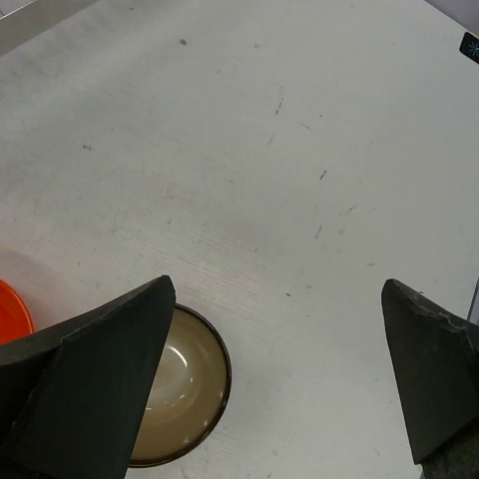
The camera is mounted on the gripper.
### left/right distance from the fingertips to the brown bowl at (179, 399)
Report lengths in mm. Leave out the unit. Count right as positive.
-87

### How far forward of the tool tip is the brown bowl at (179, 399), along the tool axis in mm? Leave out the unit.
20

